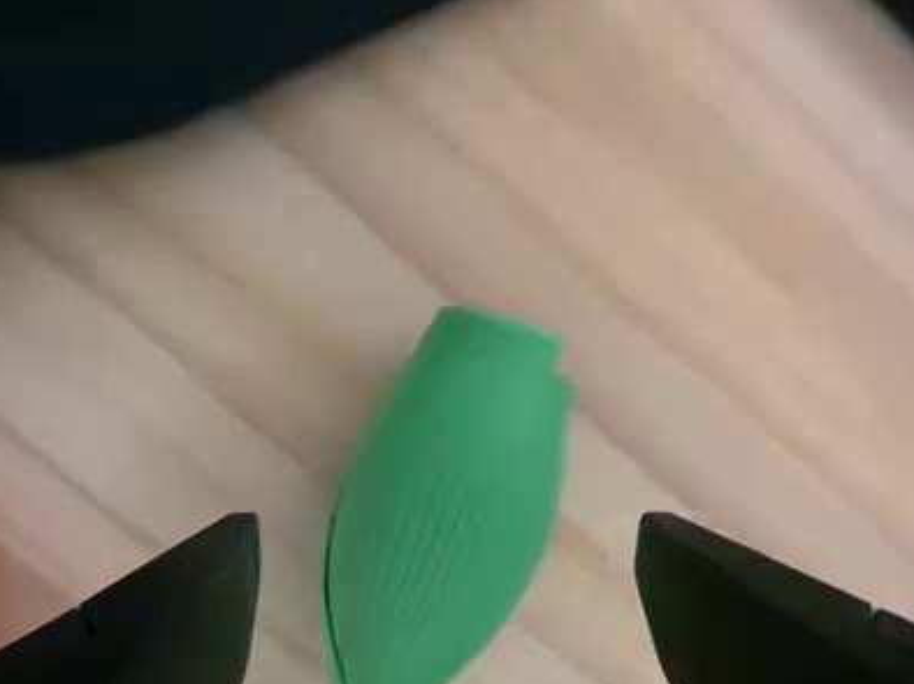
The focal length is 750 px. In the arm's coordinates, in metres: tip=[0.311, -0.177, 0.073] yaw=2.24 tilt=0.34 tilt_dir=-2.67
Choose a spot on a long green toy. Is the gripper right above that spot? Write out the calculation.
Long green toy: pixel (444, 543)
Going straight down, the gripper lands at: (432, 504)
Error right in the picture ≈ 0.002 m
Error up in the picture ≈ -0.007 m
Picture right, in the arm's axes = (cos(yaw), sin(yaw)) = (cos(2.24), sin(2.24)) = (-0.620, 0.784)
Picture up, in the arm's axes = (-sin(yaw), cos(yaw)) = (-0.784, -0.620)
Move = error right · picture right + error up · picture up = 0.002 · (-0.620, 0.784) + (-0.007) · (-0.784, -0.620) = (0.004, 0.006) m
Target = tip + move = (0.311, -0.177) + (0.004, 0.006) = (0.315, -0.171) m
Length of the move = √(0.004² + 0.006²) = 0.007 m
Lined up (within 0.02 m)? 0.007 < 0.02, so yes
